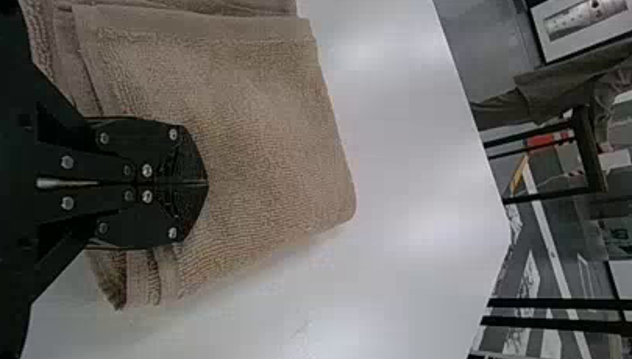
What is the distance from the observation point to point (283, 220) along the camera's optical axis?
230 millimetres

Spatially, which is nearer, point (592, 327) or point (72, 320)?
point (72, 320)

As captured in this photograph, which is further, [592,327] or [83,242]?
[592,327]

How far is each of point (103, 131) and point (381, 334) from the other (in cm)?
29.9

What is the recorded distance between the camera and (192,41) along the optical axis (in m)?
0.214

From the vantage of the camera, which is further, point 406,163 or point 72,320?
point 406,163

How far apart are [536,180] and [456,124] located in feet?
17.882

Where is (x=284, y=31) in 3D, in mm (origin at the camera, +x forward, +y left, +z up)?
(260, 24, 113)

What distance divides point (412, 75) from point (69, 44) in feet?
1.483

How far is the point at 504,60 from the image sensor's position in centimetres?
506.6

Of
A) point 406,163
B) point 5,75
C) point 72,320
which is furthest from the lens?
point 406,163

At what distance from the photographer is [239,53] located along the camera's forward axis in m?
0.235

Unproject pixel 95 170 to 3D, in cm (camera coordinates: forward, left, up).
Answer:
(12.2, 7.9, 0.3)

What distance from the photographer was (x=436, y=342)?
0.400 meters

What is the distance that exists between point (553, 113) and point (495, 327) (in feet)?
6.107

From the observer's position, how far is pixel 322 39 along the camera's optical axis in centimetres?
36.7

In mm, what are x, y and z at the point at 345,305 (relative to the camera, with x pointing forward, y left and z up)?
(303, -27, -113)

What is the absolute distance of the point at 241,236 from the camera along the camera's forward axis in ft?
0.683

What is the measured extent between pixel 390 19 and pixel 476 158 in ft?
1.066

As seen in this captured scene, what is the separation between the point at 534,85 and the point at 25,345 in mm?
2067

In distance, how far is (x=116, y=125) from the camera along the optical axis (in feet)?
0.454

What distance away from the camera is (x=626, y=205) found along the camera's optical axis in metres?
8.113

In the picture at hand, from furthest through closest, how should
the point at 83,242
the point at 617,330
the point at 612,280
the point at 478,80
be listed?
the point at 612,280, the point at 478,80, the point at 617,330, the point at 83,242
